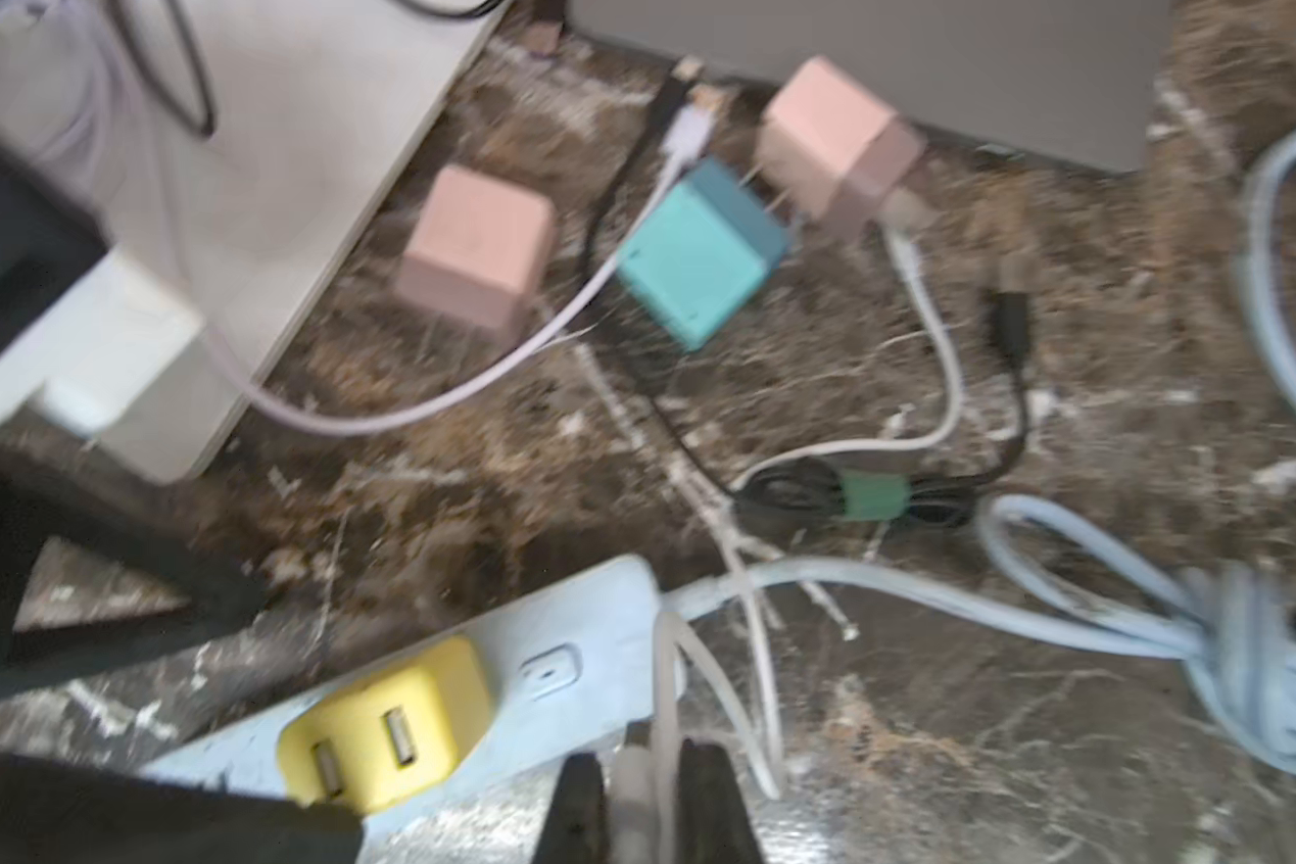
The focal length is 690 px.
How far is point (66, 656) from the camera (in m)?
0.195
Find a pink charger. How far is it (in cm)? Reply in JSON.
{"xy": [481, 239], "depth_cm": 22.4}
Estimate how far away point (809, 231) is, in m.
0.253
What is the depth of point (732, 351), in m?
0.247
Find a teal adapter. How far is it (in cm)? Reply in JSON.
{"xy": [706, 248], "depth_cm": 22.4}
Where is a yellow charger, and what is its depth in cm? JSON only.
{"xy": [379, 741], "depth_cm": 16.0}
